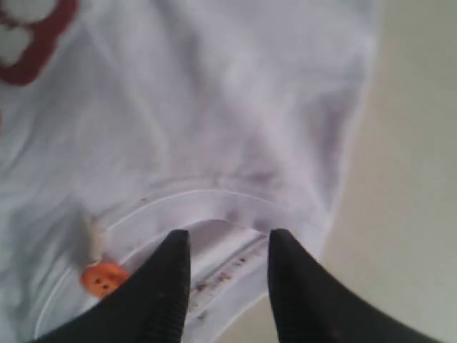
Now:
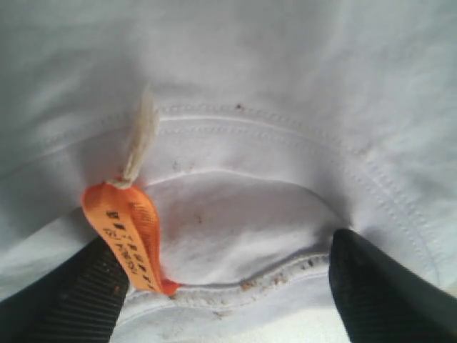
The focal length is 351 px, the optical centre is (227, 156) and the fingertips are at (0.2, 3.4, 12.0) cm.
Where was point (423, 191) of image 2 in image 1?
[261, 182]
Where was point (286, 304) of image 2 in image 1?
[244, 294]
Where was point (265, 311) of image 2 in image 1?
[233, 303]
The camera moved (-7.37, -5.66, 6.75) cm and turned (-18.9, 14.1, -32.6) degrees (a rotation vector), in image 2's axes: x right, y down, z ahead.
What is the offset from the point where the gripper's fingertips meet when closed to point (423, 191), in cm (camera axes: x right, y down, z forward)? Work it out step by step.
Same point in image 1: (261, 182)
Lens distortion: small
With the camera's turn undone = (261, 182) rotated by (18.9, -14.1, 32.6) degrees = (191, 60)
Shift in x = 191 - 423 = -232 px
Pixels from centre = 191 - 227 = -36 px
Depth = (focal length · move right - pixels from centre · move ahead) / shift = (351 · (-7.37) - (-36) · 6.75) / (-232) = (-2586.87 - (-243)) / (-232) = -2343.87 / (-232) = 10.1 cm
Right of the camera = (x - centre x) · depth / focal length = (423 - 227) · 10.1 / 351 = 5.6 cm
Down from the camera = (y - centre y) · depth / focal length = (191 - 156) · 10.1 / 351 = 1.0 cm
Offset = (right, down, depth) - fingertips = (5.6, 1.0, 10.1) - (0.2, 3.4, 12.0) = (5.4, -2.4, -1.9) cm
Between the fingers? no
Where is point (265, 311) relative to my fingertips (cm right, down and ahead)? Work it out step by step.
Same point in image 1: (233, 303)
Lens distortion: small
With the camera's turn undone = (233, 303) rotated by (18.9, -14.1, 32.6) degrees = (104, 146)
Shift in y = 146 - 311 = -165 px
Pixels from centre = 146 - 156 = -10 px
Depth = (focal length · move down - pixels from centre · move ahead) / shift = (351 · (-5.66) - (-10) · 6.75) / (-165) = (-1986.66 - (-67.5)) / (-165) = -1919.16 / (-165) = 11.6 cm
Right of the camera = (x - centre x) · depth / focal length = (265 - 227) · 11.6 / 351 = 1.3 cm
Down from the camera = (y - centre y) · depth / focal length = (311 - 156) · 11.6 / 351 = 5.1 cm
Offset = (right, down, depth) - fingertips = (1.3, 5.1, 11.6) - (0.2, 3.4, 12.0) = (1.1, 1.7, -0.4) cm
Between the fingers? maybe
